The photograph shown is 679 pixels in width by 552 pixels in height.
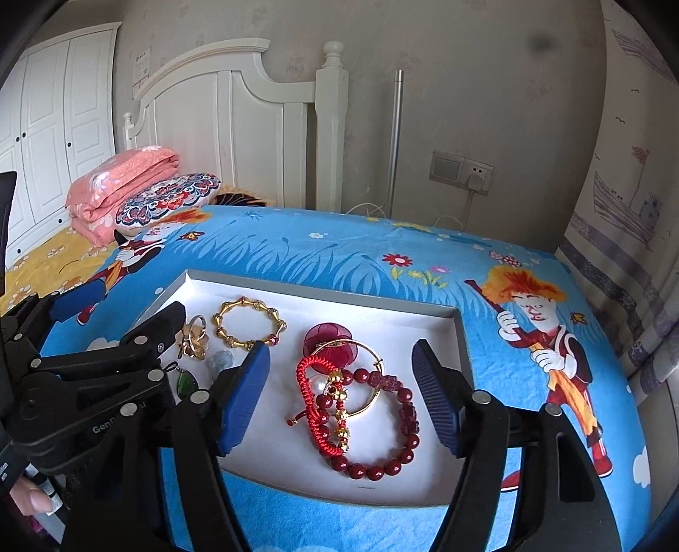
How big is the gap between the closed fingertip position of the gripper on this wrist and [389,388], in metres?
0.068

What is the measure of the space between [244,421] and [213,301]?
8.04 inches

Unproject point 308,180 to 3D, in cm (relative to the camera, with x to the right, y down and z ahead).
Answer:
(-10.7, -32.2, 79.7)

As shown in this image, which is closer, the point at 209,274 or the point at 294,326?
the point at 294,326

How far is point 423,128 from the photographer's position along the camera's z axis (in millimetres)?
602

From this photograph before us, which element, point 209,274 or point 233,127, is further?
point 233,127

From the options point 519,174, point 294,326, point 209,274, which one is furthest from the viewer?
point 519,174

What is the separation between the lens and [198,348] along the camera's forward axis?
20.2 cm

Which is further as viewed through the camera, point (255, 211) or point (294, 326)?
point (255, 211)

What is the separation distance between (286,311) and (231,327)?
2.20 inches

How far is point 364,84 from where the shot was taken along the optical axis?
590mm

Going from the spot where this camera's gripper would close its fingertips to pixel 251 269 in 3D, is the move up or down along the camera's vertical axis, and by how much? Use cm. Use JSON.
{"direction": "up", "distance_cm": 5.0}

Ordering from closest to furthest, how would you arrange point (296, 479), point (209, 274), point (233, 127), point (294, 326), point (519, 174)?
1. point (296, 479)
2. point (294, 326)
3. point (209, 274)
4. point (519, 174)
5. point (233, 127)

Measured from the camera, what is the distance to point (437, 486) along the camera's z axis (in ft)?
0.411

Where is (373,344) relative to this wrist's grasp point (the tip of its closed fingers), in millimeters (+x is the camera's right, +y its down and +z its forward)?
(27, 20, 96)

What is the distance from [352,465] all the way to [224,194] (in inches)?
35.58

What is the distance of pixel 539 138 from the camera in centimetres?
46.6

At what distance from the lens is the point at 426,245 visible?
15.16 inches

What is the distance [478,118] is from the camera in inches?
20.54

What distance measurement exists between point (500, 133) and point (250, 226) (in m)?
0.651

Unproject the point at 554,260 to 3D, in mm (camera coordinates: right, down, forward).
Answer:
(417, -41, 388)

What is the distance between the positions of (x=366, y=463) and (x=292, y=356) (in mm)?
107

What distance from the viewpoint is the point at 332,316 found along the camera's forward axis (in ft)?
0.806

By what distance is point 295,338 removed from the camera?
226 millimetres

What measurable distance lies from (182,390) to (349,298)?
0.552ft

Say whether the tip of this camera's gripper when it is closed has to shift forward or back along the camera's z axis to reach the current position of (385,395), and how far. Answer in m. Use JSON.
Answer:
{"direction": "forward", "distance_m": 0.056}

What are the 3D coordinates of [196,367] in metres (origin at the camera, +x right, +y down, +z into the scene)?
(-0.126, 0.075, 0.194)
